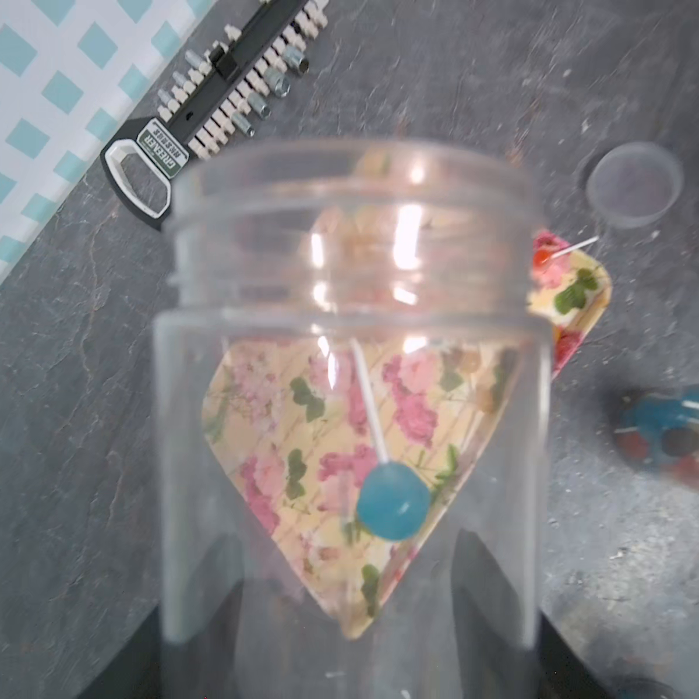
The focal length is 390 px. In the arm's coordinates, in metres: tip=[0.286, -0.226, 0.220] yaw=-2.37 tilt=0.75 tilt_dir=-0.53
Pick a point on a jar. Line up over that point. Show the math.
Jar: at (269, 540)
Where the gripper would land: (409, 481)
Offset right in the image: about 0.003 m
Offset up in the image: about 0.014 m (measured in the arm's xy plane; from this camera angle, the point appears below the landing spot)
Image right, in the arm's axes = (cos(yaw), sin(yaw)) = (cos(-2.37), sin(-2.37)) = (-0.717, -0.697)
Image up, in the arm's axes = (-sin(yaw), cos(yaw)) = (0.697, -0.717)
Move = offset right * image right + offset up * image up = 0.003 * (-0.717, -0.697) + 0.014 * (0.697, -0.717) = (0.008, -0.012) m
Goal = tip + move = (0.286, -0.226) + (0.008, -0.012) = (0.294, -0.238) m
Length of the move = sqrt(0.008^2 + (-0.012)^2) = 0.014 m
Lined up before moving (within 0.02 m)? 0.014 < 0.02, so yes
